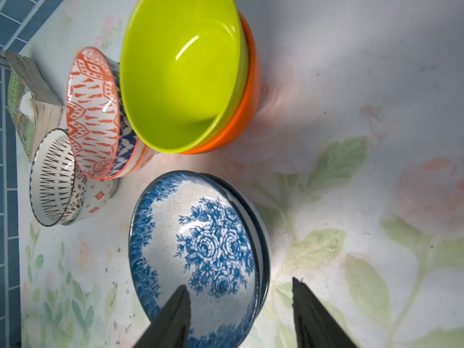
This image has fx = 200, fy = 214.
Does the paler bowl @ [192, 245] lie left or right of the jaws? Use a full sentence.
To center on the paler bowl @ [192, 245], the arm must translate left.
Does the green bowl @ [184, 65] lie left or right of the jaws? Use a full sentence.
To center on the green bowl @ [184, 65], the arm must translate left.
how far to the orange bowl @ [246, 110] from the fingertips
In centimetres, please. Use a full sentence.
The distance separating the orange bowl @ [246, 110] from the fingertips is 10.6cm.
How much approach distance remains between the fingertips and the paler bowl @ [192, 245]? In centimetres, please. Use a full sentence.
Projected onto the approach axis, the distance from the fingertips to the paler bowl @ [192, 245] comes to 7.2cm.
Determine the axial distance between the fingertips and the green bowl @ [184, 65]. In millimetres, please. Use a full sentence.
Along the tool axis, the green bowl @ [184, 65] sits beyond the tool tip by 133mm.
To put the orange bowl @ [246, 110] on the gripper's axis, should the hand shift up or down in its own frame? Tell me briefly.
It's up in the gripper's frame.
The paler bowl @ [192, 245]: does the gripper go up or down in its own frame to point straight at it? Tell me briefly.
You'd move down.
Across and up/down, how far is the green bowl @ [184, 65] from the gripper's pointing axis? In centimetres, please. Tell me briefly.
Shift 4.7cm to the left and 9.5cm up.
